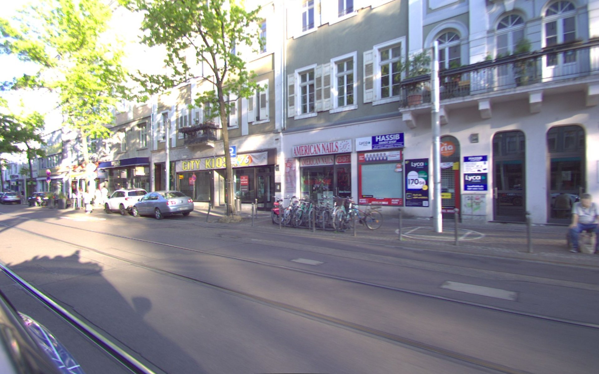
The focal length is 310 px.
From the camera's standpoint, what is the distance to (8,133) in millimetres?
33373

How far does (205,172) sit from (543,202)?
60.7 feet

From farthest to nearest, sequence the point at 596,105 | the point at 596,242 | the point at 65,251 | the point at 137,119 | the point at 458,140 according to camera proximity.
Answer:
the point at 137,119 > the point at 458,140 > the point at 596,105 > the point at 65,251 > the point at 596,242

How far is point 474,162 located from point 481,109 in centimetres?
198

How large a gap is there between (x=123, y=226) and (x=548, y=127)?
1666 centimetres

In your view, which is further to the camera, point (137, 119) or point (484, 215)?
point (137, 119)

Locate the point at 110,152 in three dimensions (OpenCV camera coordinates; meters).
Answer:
(-18.92, -3.32, 32.03)

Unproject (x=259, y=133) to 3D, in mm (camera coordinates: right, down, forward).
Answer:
(-2109, -3014, 18508)

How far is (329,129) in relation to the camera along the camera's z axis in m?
15.8

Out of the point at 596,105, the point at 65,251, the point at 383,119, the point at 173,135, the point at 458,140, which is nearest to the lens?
the point at 65,251

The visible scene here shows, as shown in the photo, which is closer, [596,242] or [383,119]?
[596,242]

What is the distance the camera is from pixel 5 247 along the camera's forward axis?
27.6 ft

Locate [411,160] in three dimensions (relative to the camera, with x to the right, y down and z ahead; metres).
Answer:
(4.96, -1.05, 13.21)

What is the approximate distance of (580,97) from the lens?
9929 millimetres

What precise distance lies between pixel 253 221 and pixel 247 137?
21.7 ft

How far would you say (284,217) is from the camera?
1207 centimetres

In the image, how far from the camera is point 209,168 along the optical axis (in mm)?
21384

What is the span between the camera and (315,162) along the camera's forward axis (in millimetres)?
16614

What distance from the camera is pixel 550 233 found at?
30.4ft

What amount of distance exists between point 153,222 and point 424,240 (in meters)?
12.8

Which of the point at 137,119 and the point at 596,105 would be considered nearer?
the point at 596,105

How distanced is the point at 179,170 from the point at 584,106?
22738 mm

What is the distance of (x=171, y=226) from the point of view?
13386 millimetres
